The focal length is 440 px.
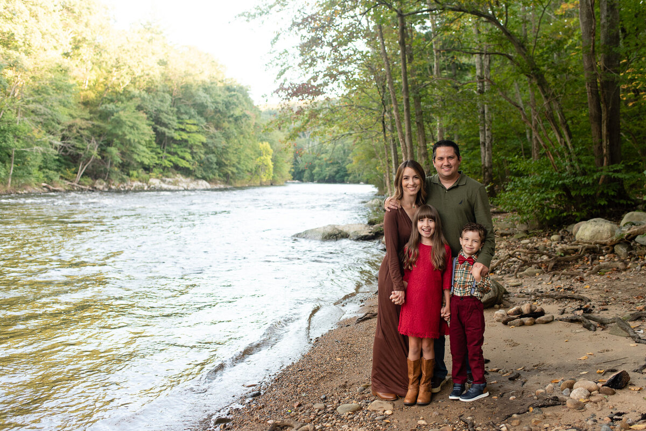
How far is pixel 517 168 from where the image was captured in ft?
32.7

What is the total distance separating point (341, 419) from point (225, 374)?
204 centimetres

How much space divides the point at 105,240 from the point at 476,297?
46.0ft

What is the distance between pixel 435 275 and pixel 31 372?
4740 millimetres

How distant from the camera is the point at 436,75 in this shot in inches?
592

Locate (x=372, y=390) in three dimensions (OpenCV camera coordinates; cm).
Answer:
(42, 148, 370)

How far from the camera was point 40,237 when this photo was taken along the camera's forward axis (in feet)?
46.9

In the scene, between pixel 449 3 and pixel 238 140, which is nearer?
pixel 449 3

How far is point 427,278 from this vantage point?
335cm

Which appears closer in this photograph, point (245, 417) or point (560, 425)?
point (560, 425)

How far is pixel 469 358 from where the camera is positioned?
10.8 ft

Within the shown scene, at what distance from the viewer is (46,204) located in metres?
24.1

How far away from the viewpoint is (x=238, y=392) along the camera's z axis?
4.55 m

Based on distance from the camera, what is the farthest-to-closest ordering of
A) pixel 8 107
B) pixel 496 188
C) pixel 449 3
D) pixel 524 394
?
1. pixel 8 107
2. pixel 496 188
3. pixel 449 3
4. pixel 524 394

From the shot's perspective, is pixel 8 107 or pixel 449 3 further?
pixel 8 107

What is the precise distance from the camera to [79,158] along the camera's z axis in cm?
3928

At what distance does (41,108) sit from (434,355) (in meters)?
34.9

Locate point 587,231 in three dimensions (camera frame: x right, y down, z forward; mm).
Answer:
(4698, 287, 7777)

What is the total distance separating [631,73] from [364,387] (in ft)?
27.4

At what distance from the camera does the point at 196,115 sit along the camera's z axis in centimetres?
5438

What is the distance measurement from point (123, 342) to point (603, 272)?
22.7 feet

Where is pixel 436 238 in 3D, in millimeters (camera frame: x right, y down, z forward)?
(859, 171, 3314)

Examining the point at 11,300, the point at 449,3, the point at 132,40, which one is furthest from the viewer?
the point at 132,40
